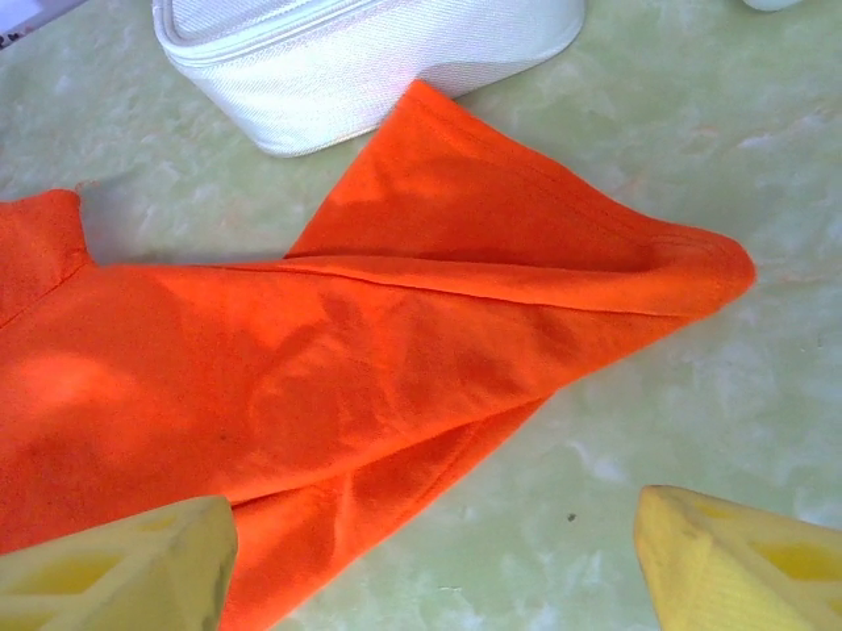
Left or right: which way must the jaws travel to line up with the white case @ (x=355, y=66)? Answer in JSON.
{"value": "left"}

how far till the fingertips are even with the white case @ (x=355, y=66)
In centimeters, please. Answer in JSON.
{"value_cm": 22.2}

